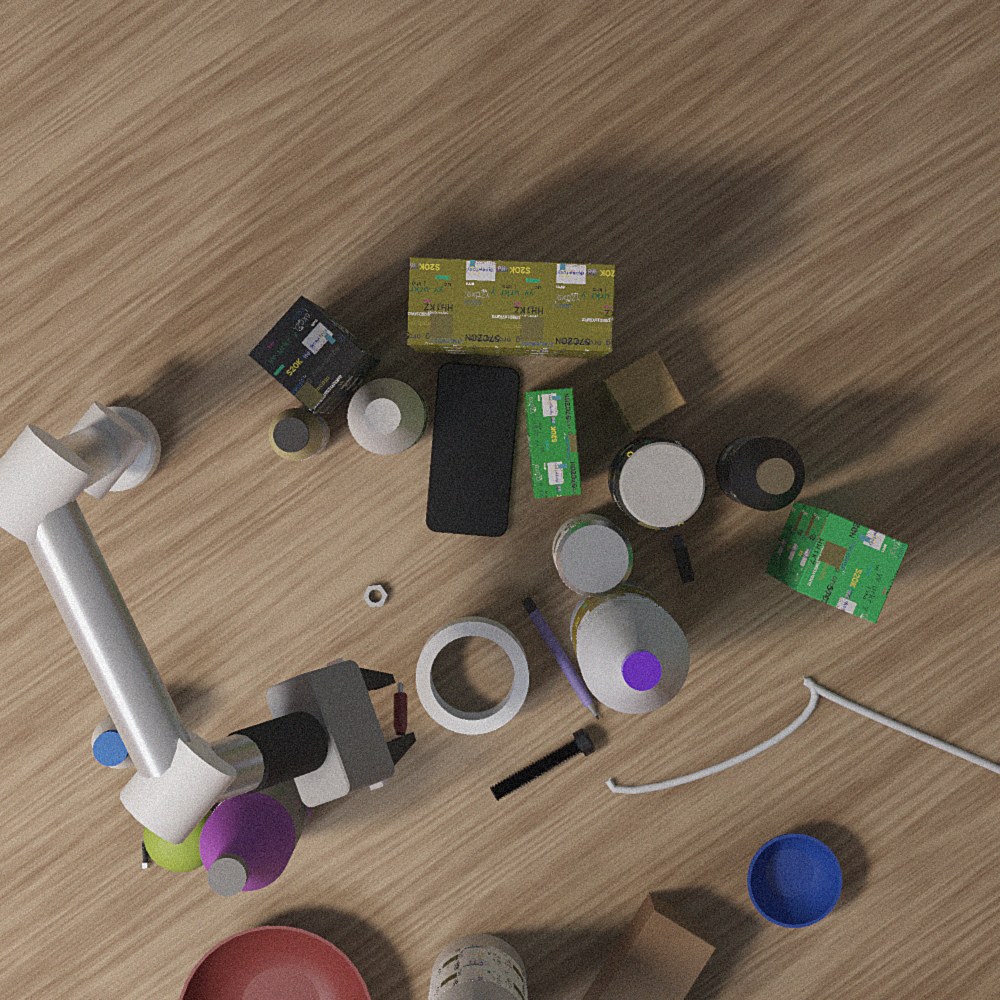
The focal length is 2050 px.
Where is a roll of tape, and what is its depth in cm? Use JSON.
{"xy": [452, 714], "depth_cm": 183.3}
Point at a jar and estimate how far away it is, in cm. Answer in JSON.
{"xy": [657, 482], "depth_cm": 172.6}
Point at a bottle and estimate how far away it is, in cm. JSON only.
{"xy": [299, 434], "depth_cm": 173.8}
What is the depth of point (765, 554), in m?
1.870
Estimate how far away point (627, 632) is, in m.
1.606
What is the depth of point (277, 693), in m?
1.613
